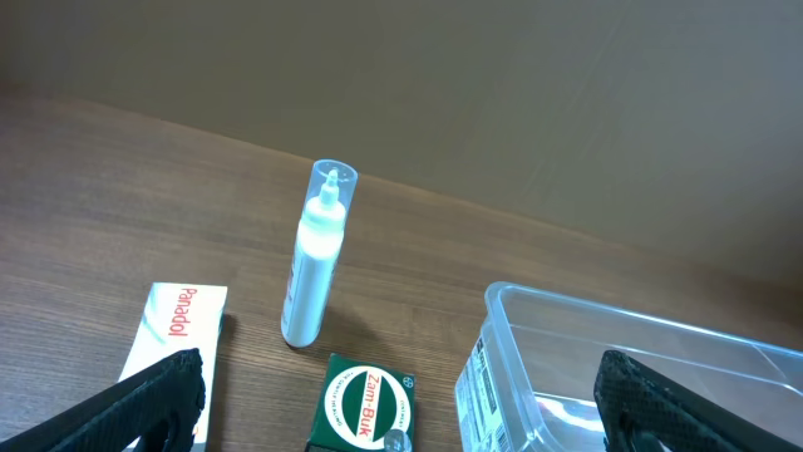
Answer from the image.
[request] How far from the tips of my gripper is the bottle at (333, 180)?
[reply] Around 18 cm to the bottle at (333, 180).
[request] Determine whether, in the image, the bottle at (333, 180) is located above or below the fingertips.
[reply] In the image, the bottle at (333, 180) is above the fingertips.
